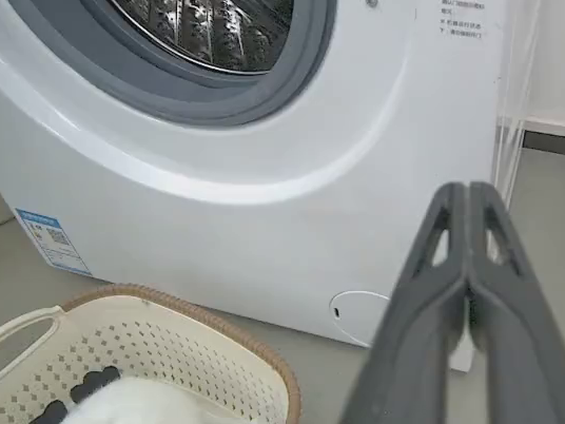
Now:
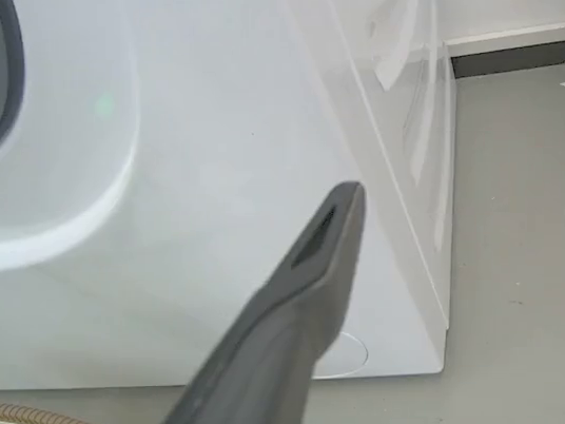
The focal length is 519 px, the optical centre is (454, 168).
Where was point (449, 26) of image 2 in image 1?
[532, 106]
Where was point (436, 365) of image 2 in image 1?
[467, 367]
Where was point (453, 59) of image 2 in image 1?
[525, 132]
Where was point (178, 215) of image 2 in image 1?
[356, 205]
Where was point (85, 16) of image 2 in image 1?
[367, 78]
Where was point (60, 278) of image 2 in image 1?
[242, 219]
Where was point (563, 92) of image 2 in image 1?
out of view
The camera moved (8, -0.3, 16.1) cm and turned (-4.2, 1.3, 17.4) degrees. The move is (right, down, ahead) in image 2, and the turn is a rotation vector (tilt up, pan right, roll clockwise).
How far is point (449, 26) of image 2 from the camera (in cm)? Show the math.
Same point in image 1: (532, 106)
Lens distortion: small
Without the rotation = (532, 106) rotated by (4.2, -1.3, -17.4) degrees = (493, 49)
Shift in x = 493 - 449 = 44 px
Pixels from centre = 493 - 454 = 39 px
Depth = (focal length · move right - pixels from centre · move ahead) / shift = (519 · 8 - 39 · 16.1) / 44 = (4152 - 627.9) / 44 = 3524.1 / 44 = 80.1 cm
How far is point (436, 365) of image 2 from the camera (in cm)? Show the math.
Same point in image 1: (467, 367)
Lens distortion: small
Without the rotation = (467, 367) rotated by (4.2, -1.3, -17.4) degrees = (507, 314)
Shift in x = 507 - 436 = 71 px
Pixels from centre = 507 - 454 = 53 px
Depth = (focal length · move right - pixels from centre · move ahead) / shift = (519 · 8 - 53 · 16.1) / 71 = (4152 - 853.3) / 71 = 3298.7 / 71 = 46.5 cm
